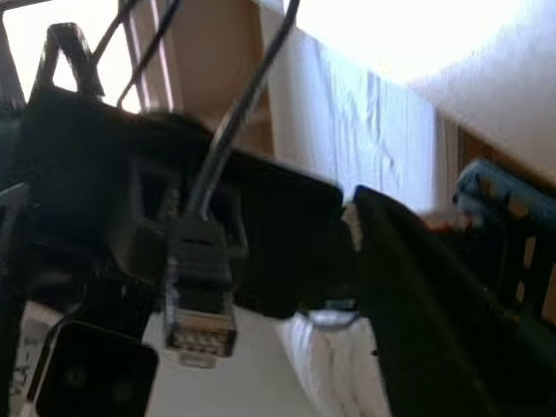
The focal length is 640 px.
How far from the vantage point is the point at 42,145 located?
18.8 cm

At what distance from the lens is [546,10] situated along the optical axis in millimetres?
527

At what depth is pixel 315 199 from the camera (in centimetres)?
23.6

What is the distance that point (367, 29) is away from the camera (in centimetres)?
88.7

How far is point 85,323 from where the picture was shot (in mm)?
230

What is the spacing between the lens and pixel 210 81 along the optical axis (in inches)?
96.74

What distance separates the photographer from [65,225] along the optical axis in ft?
0.65

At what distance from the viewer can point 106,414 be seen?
8.99 inches

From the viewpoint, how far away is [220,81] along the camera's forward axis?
2.45 m

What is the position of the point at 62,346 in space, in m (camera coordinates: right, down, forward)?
(-0.079, 0.051, 0.226)
